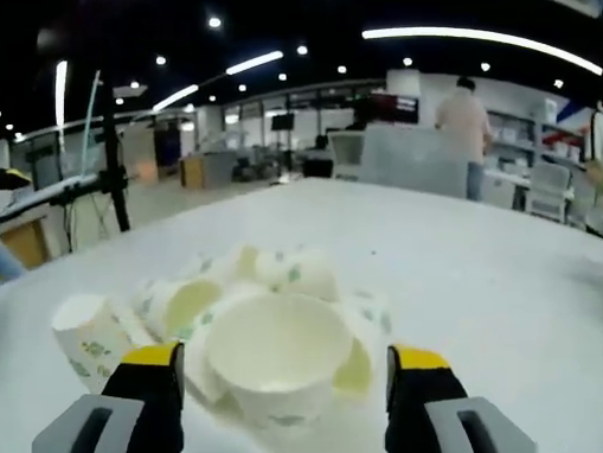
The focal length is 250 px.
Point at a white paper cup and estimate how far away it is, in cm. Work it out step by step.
Pixel: (302, 270)
Endpoints: (256, 270), (334, 276)
Apparent size = √((334 - 256)² + (276 - 270)²) = 78 px
Real size ≈ 7.6 cm
Depth = focal length · real size / apparent size = 250 · 7.6 / 78 = 24.4 cm
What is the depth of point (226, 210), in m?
0.653
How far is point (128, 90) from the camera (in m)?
4.131
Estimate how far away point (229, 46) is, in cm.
338.4
